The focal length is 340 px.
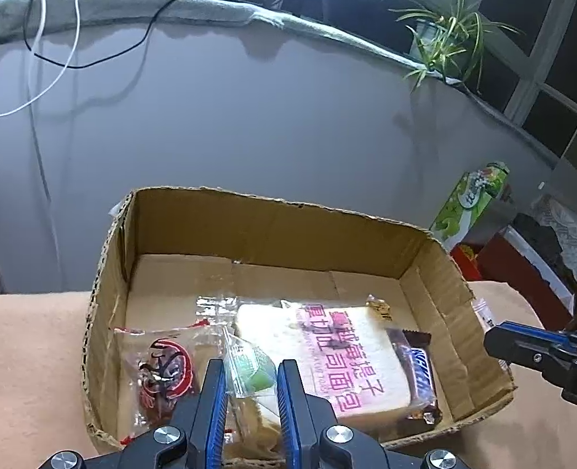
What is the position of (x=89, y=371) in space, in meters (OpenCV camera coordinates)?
(-0.080, 0.054, 0.112)

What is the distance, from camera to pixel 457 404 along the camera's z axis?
0.22m

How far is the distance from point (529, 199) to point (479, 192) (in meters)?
0.46

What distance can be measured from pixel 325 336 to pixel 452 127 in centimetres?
73.0

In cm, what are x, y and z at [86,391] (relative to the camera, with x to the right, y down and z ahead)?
(-7.7, 5.8, 10.2)

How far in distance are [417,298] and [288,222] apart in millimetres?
143

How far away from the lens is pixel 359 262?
11.76 inches

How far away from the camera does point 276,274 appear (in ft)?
0.90

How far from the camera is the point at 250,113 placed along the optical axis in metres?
0.57

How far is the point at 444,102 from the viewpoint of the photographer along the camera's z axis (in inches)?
26.58

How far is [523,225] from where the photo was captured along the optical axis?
3.013 ft

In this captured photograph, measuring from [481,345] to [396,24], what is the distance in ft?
2.18

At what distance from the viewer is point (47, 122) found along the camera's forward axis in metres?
0.45

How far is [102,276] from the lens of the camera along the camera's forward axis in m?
0.15

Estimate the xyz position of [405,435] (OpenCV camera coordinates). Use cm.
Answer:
(7.8, 12.4, 18.0)

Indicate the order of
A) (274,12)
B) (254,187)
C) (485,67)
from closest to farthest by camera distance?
(274,12) < (254,187) < (485,67)

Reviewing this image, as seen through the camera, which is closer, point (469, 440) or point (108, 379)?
point (108, 379)

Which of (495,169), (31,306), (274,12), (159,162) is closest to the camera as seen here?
(31,306)

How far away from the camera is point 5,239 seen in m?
0.53

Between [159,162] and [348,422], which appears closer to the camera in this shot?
[348,422]

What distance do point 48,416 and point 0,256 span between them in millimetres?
653

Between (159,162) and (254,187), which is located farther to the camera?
(254,187)

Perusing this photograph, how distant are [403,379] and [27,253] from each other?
2.448 ft
